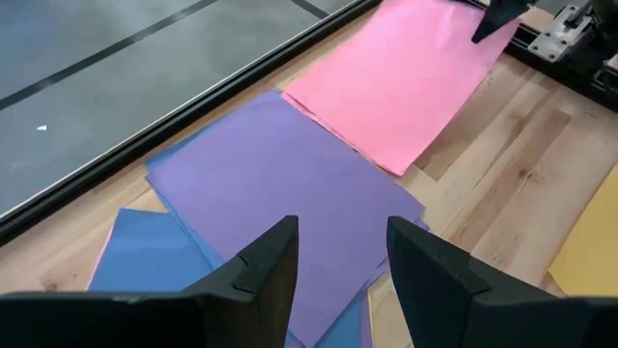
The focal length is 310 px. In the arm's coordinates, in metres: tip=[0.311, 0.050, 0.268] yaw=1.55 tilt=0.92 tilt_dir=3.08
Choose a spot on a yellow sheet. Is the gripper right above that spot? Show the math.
Yellow sheet: pixel (584, 267)
Spot straight below the gripper: (308, 328)
Gap right in the image ≈ 0.342 m
Gap up in the image ≈ 0.069 m
Image right, in the arm's axes = (cos(yaw), sin(yaw)) = (cos(1.55), sin(1.55)) = (0.021, 1.000)
Image up, in the arm's axes = (-sin(yaw), cos(yaw)) = (-1.000, 0.021)
Move = gap right × image right + gap up × image up = 0.342 × (0.021, 1.000) + 0.069 × (-1.000, 0.021) = (-0.062, 0.343) m
Target = tip + move = (0.311, 0.050) + (-0.062, 0.343) = (0.249, 0.393) m
Length of the move = √((-0.062)² + 0.343²) = 0.349 m
Lined up (within 0.02 m)? 0.349 ≥ 0.02, so no
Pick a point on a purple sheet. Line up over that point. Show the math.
Purple sheet: pixel (265, 169)
Spot straight below the gripper: (308, 328)
Gap right in the image ≈ -0.063 m
Gap up in the image ≈ 0.201 m
Image right, in the arm's axes = (cos(yaw), sin(yaw)) = (cos(1.55), sin(1.55)) = (0.021, 1.000)
Image up, in the arm's axes = (-sin(yaw), cos(yaw)) = (-1.000, 0.021)
Move = gap right × image right + gap up × image up = -0.063 × (0.021, 1.000) + 0.201 × (-1.000, 0.021) = (-0.202, -0.059) m
Target = tip + move = (0.311, 0.050) + (-0.202, -0.059) = (0.109, -0.009) m
Length of the move = √((-0.202)² + (-0.059)²) = 0.210 m
Lined up before the move (within 0.02 m)? 0.210 ≥ 0.02, so no
